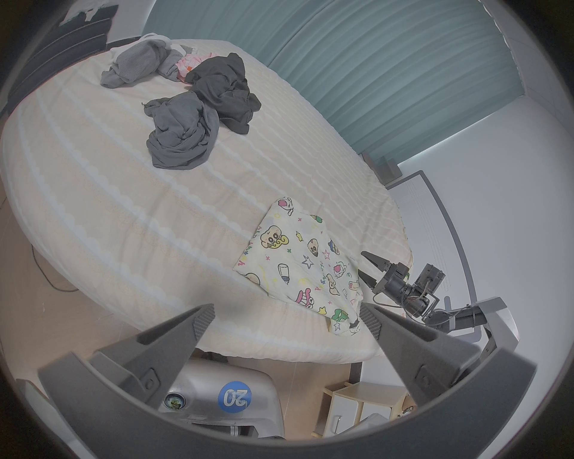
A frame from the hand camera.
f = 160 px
* **measured depth of the spot at pixel (250, 144):** 37.9 cm
* **distance from camera to the spot at pixel (363, 116):** 122.1 cm
* **distance camera to the spot at pixel (343, 121):** 132.4 cm
* **range to the spot at pixel (395, 240):** 75.5 cm
